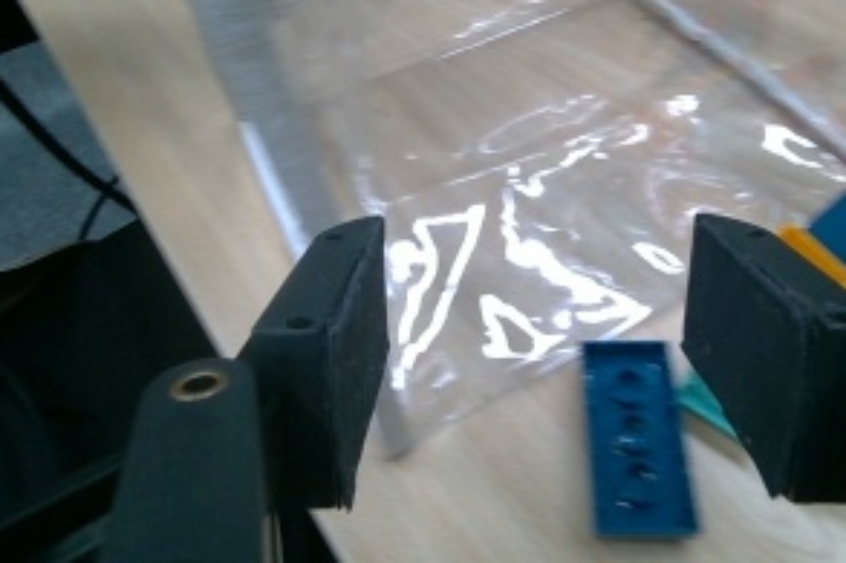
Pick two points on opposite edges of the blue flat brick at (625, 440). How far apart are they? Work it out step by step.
True size ≈ 2.9 cm
Opposite edges: (590, 443), (679, 437)
Size in the image = √((679 − 590)² + (443 − 437)²) = 89 px
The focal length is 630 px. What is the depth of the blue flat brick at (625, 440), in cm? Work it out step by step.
Distance = focal length × true size / size in the image = 630 × 2.9 / 89 = 20.5 cm
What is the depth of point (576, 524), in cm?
19.9
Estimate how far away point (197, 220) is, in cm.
28.8
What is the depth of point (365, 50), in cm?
36.3
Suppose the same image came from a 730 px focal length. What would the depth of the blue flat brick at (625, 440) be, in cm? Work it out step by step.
Distance = focal length × true size / size in the image = 730 × 2.9 / 89 = 23.8 cm
